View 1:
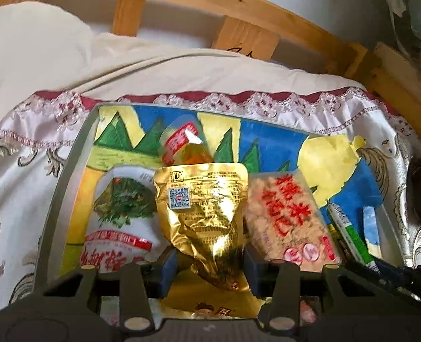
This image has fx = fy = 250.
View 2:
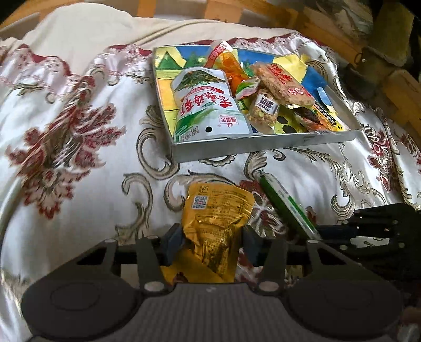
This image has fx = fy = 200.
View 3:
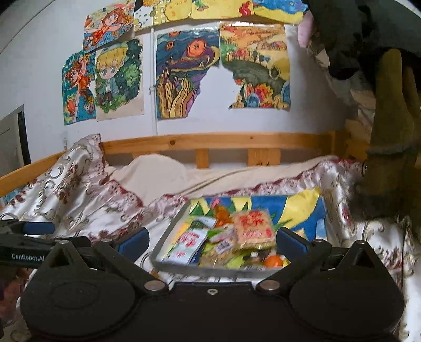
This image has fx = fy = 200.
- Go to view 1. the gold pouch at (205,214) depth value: 0.145 m
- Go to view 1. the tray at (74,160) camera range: 0.213 m
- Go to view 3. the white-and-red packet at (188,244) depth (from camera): 0.366 m
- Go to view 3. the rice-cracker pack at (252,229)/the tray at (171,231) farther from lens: the tray
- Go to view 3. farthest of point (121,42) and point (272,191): point (121,42)
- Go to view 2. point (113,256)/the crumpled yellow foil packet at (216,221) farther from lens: the crumpled yellow foil packet at (216,221)
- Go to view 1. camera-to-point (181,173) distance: 0.153 m
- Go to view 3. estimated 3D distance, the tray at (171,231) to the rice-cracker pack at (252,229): 0.196 m
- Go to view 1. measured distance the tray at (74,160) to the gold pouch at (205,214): 0.150 m
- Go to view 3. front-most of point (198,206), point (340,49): point (340,49)
